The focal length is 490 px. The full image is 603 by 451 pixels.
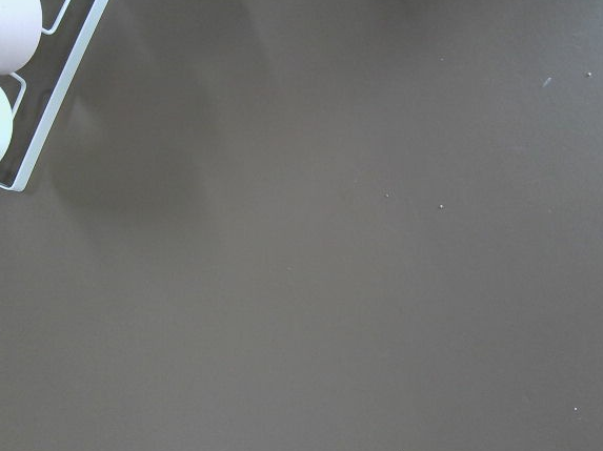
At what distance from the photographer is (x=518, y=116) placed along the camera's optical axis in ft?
1.241

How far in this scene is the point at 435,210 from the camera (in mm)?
379

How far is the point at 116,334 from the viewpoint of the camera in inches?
15.37

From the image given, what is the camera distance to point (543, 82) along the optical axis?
1.241 ft

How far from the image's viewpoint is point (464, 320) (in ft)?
1.222

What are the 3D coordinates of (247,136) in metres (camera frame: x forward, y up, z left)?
(0.392, 0.072, 0.043)

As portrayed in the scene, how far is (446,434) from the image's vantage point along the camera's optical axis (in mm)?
368

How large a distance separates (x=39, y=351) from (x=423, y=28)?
401 millimetres

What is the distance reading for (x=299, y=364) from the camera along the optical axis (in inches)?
14.93

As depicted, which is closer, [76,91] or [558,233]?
[558,233]

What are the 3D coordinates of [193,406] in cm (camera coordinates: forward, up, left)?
(38.3, -14.1, 8.5)

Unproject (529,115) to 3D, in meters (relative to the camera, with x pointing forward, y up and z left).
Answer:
(0.378, 0.086, -0.177)

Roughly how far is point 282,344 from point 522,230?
20.4 centimetres

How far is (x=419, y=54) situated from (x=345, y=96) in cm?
6.7

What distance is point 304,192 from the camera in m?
0.386

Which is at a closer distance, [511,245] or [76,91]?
[511,245]

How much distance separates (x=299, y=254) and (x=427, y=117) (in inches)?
5.81

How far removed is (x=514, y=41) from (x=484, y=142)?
0.083 metres

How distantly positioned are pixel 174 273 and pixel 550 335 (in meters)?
0.293

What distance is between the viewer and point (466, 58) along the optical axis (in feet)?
1.258
